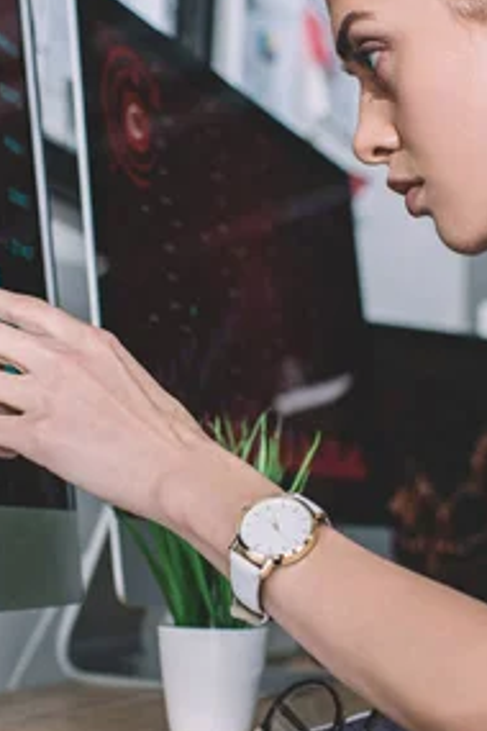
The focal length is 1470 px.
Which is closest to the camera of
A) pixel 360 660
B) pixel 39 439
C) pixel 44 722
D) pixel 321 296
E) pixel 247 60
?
pixel 360 660

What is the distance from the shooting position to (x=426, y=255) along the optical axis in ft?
8.44

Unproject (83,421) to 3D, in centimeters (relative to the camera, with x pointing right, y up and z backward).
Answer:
(-8, -3, -78)

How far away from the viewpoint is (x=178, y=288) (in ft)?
3.59

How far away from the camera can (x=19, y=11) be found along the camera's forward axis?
3.25 feet

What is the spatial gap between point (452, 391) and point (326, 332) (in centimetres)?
25

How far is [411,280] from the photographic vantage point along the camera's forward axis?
8.13 ft

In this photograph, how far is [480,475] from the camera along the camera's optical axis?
153cm

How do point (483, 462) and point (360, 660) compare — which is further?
point (483, 462)

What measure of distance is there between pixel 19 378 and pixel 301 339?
0.55 m

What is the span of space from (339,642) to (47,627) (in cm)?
63

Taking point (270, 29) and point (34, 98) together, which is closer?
point (34, 98)

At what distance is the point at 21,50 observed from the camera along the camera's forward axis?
98 centimetres

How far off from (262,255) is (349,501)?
24cm

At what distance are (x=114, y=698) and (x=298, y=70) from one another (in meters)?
1.15

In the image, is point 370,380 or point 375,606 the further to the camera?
point 370,380

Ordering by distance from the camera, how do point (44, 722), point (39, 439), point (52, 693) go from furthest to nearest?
point (52, 693) → point (44, 722) → point (39, 439)

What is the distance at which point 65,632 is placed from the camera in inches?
48.0

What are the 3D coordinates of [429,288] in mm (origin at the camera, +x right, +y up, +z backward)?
(328, 136, -2580)

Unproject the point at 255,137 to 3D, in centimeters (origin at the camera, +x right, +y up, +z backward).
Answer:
(1, 20, -130)

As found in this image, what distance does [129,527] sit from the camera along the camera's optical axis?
100cm

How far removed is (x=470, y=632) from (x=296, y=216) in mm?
762

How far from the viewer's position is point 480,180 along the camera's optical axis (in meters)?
0.94
